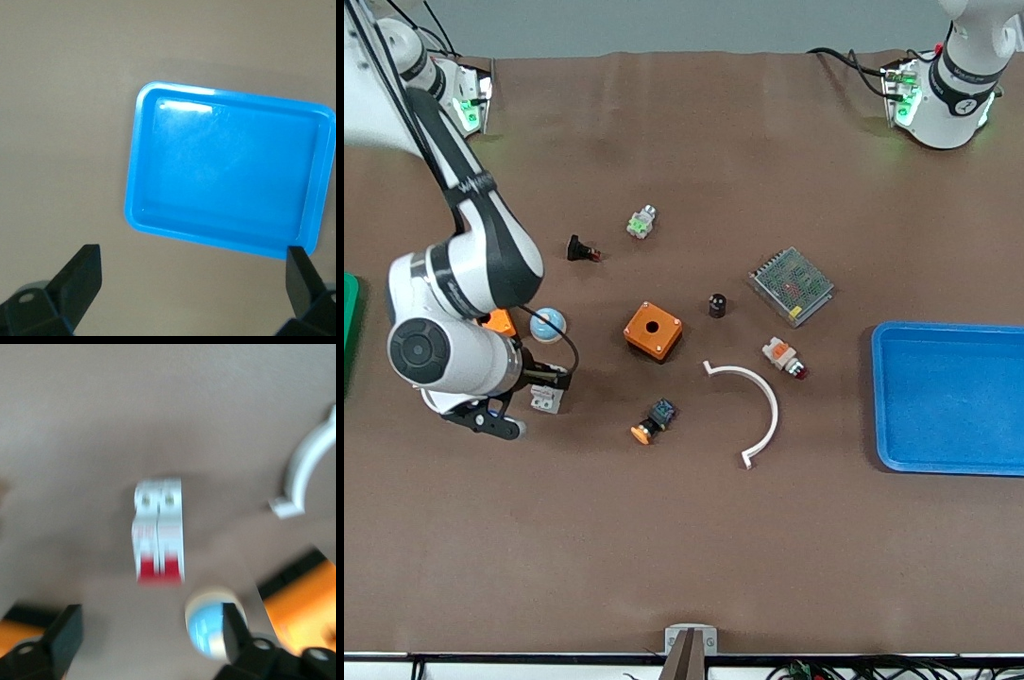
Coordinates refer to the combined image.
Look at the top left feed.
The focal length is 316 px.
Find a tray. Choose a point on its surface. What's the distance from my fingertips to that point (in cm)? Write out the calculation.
Where the fingertips would meet: at (193, 263), depth ~ 16.4 cm
Tray: at (137, 190), depth ~ 55.5 cm
Ahead = object depth - fingertip depth = 55.5 - 16.4 = 39.1 cm
Right of the fingertips ~ -12.2 cm
Down from the fingertips ~ 2.0 cm
Straight-line distance = sqrt(ahead**2 + right**2 + down**2) = sqrt(39.1**2 + (-12.2)**2 + 2.0**2) = 41.0 cm
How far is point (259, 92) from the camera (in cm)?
53.2
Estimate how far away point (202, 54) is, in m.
0.54
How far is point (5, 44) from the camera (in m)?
0.57
